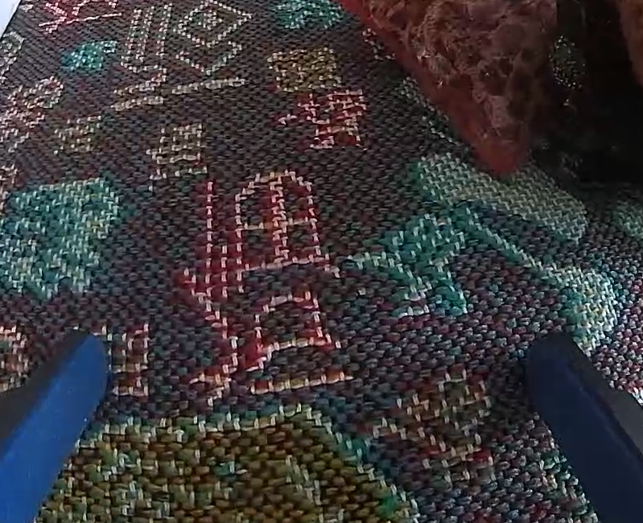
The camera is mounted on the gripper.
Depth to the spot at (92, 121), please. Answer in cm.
14.9 cm
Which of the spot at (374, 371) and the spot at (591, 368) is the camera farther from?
the spot at (374, 371)
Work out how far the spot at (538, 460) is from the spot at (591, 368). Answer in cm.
2.6 cm
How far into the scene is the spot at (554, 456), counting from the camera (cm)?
10.1 cm
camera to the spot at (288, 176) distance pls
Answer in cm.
13.8 cm
